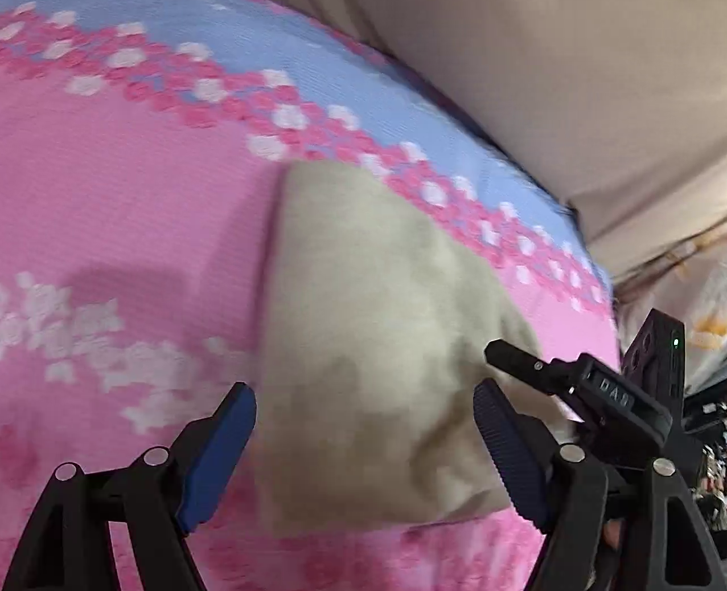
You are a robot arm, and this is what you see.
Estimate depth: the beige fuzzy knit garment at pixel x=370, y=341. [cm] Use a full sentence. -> The depth of the beige fuzzy knit garment at pixel x=370, y=341 is 21.2 centimetres.
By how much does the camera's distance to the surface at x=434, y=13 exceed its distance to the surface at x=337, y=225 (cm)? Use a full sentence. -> With the surface at x=337, y=225 set to zero depth, the surface at x=434, y=13 sits at 11.6 centimetres.
